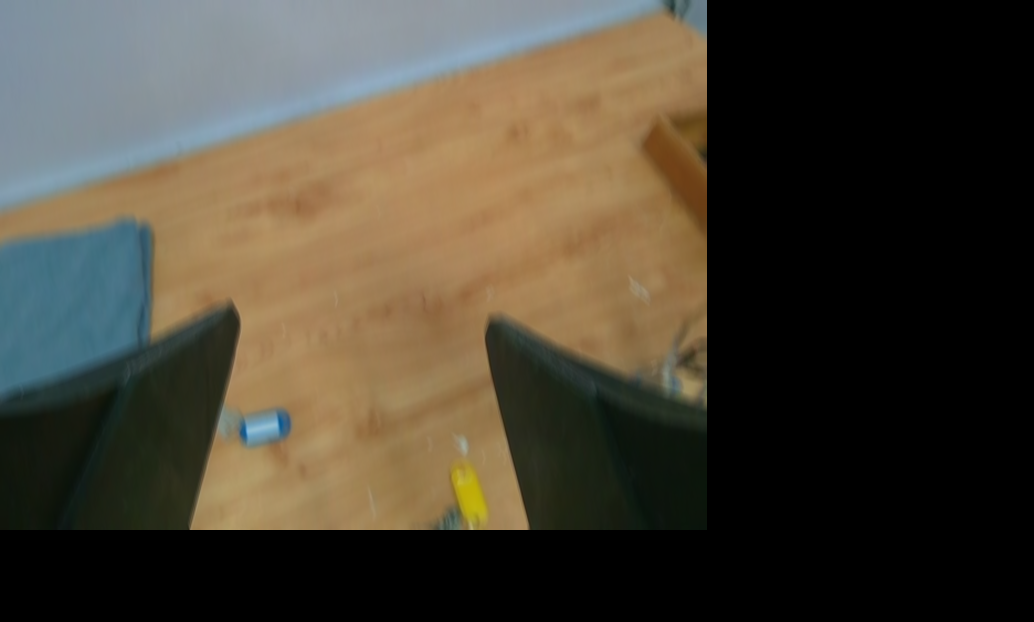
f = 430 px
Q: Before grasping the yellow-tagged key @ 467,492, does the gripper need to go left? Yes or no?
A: no
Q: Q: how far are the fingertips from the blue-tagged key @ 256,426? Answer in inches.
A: 11.8
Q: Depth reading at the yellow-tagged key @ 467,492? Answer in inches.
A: 14.3
